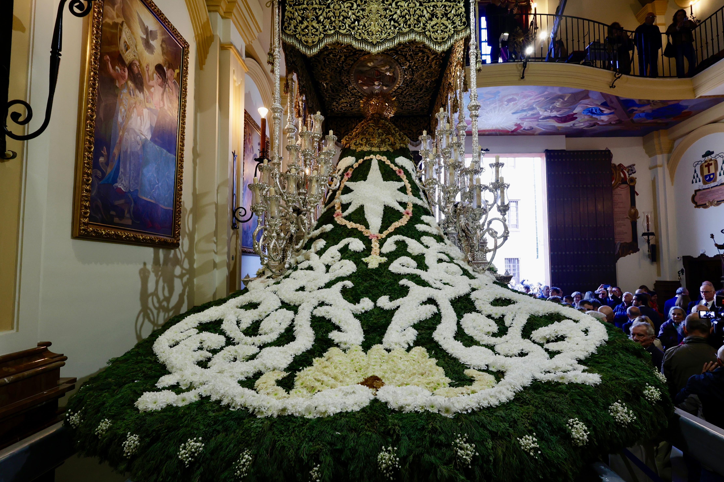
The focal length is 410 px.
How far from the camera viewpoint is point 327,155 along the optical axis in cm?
321

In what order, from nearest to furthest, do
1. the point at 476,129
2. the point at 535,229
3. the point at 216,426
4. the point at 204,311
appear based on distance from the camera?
the point at 216,426
the point at 204,311
the point at 476,129
the point at 535,229

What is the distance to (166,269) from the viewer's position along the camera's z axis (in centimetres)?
304

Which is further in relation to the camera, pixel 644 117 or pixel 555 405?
pixel 644 117

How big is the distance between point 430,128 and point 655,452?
10.9 feet

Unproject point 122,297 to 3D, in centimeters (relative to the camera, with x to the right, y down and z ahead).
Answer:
(-144, 34, 246)

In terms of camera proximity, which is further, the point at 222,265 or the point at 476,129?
the point at 222,265

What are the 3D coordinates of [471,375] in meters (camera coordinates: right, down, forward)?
(0.45, 0.56, 1.69)

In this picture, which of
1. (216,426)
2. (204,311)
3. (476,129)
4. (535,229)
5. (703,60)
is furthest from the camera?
(535,229)

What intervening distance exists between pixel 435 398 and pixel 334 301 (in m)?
0.95

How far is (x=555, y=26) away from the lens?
10208 mm

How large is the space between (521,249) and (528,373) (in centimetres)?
1209

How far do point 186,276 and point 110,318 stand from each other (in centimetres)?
105

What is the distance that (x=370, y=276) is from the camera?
2.52 metres

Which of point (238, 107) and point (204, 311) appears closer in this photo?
point (204, 311)

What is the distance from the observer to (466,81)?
3.91 meters

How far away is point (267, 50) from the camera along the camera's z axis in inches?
219

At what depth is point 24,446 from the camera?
52.8 inches

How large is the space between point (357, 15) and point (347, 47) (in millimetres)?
331

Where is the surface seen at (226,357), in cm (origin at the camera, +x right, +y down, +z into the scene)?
(-61, 53, 185)

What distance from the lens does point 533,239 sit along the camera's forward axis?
41.4ft

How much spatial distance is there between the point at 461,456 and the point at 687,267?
11.6m

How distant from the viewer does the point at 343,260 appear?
263 cm
